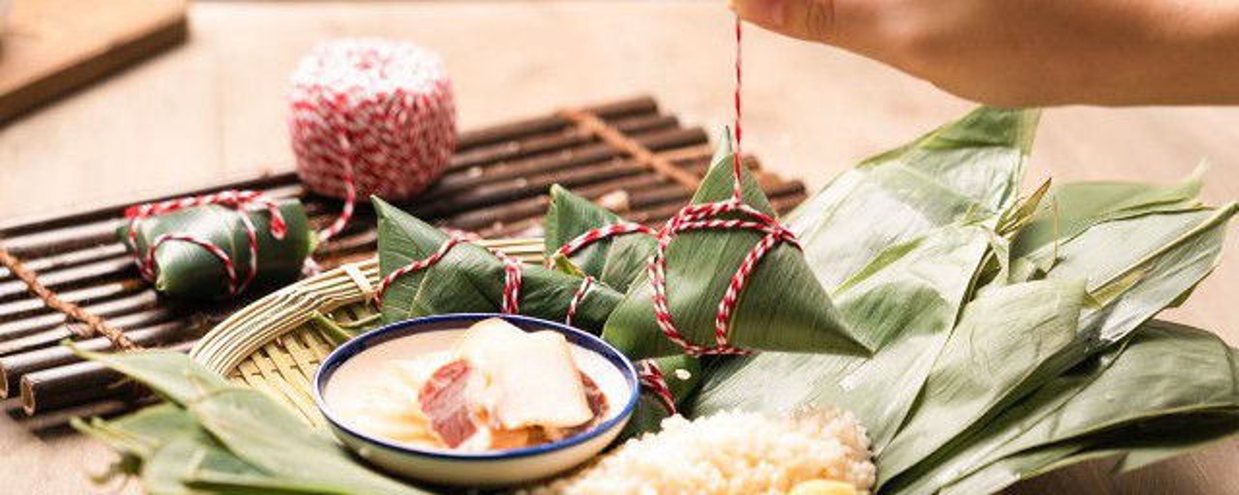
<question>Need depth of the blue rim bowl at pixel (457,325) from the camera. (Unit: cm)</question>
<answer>89.3 centimetres.</answer>
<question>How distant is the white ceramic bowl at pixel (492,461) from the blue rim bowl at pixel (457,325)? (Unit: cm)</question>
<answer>They're about 10.8 centimetres apart.</answer>
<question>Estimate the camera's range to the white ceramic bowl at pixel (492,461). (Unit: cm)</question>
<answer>That's 79.6 centimetres.</answer>
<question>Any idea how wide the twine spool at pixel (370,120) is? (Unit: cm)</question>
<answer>It's about 8.8 centimetres across.</answer>
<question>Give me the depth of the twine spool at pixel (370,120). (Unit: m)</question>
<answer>Around 1.128 metres.</answer>
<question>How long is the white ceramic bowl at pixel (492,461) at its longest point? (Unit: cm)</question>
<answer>Estimated 11.3 centimetres.</answer>
